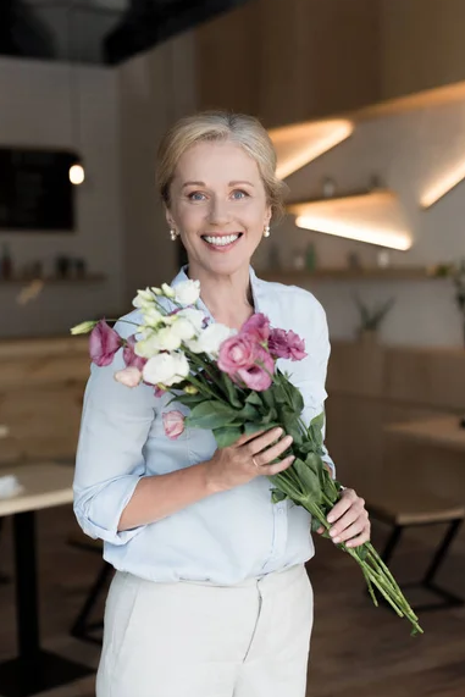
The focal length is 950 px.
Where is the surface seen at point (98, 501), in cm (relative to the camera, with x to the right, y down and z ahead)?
(-19, 22, 135)

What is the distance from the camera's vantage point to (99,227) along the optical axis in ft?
28.9

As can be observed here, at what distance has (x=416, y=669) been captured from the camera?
356 cm

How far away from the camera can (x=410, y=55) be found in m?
5.18

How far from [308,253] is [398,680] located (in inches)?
135

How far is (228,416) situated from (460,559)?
4165 millimetres

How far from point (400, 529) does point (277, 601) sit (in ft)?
9.60

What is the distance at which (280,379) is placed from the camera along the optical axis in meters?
1.29

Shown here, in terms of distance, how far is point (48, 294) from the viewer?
338 inches

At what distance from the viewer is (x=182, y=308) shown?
1260mm

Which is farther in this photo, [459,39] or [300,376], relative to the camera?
[459,39]

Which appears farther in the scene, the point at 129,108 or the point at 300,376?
the point at 129,108

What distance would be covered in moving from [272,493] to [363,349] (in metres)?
4.58

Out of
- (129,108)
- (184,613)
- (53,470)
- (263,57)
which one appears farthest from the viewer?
(129,108)

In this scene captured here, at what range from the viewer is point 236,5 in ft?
23.2

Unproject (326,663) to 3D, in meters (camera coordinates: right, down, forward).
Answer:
(0.36, 1.20, 3.61)

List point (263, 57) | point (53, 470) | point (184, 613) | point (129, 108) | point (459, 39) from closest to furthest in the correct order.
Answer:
point (184, 613) < point (53, 470) < point (459, 39) < point (263, 57) < point (129, 108)

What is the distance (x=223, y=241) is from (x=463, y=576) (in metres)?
3.76

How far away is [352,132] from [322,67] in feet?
1.49

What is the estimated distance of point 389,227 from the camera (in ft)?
19.0

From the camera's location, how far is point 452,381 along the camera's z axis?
5.21 metres

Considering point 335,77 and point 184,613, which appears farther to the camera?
point 335,77

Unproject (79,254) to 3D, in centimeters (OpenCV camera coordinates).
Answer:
(-141, -87, 874)
